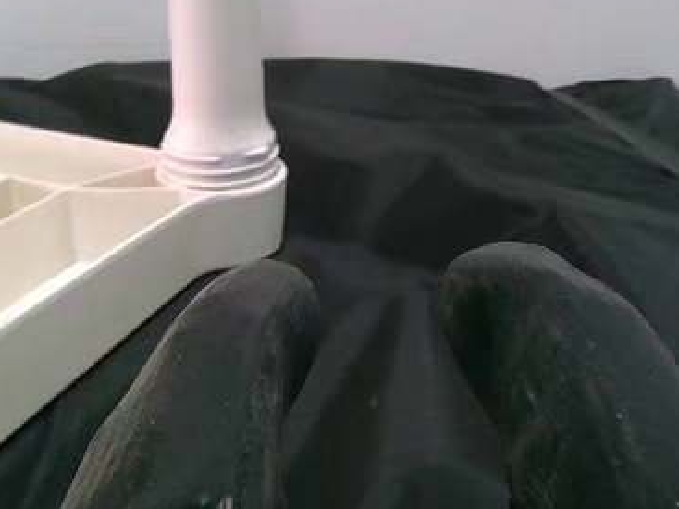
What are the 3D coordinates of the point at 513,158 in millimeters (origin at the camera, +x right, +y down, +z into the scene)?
(97, -54, 415)

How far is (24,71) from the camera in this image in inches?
17.26

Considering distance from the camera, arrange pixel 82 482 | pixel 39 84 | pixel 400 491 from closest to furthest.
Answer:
pixel 82 482
pixel 400 491
pixel 39 84

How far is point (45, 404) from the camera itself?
20.2 centimetres

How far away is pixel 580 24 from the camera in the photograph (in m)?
0.470

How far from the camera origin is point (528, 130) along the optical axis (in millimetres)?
450

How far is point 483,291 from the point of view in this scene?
0.089m

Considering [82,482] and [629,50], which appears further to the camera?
[629,50]

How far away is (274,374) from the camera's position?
0.071 m

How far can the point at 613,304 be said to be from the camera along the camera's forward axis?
7.7 cm

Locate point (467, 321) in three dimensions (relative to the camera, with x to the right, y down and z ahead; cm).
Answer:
(1.6, 0.8, 9.3)

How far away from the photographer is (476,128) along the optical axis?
0.446 m

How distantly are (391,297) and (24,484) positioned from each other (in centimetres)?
13.2

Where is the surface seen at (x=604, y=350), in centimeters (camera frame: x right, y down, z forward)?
(2.4, 0.9, 7.0)

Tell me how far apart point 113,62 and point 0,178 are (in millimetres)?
179

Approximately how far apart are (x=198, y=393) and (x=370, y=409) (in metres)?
0.137

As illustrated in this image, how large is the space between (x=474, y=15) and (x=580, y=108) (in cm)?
9.2

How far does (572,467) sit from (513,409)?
1.3cm

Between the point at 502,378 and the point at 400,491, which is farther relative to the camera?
the point at 400,491

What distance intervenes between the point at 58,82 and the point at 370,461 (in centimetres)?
34.7

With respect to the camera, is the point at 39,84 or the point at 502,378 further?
the point at 39,84

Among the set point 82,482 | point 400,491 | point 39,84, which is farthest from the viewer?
point 39,84

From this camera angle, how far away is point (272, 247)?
292mm
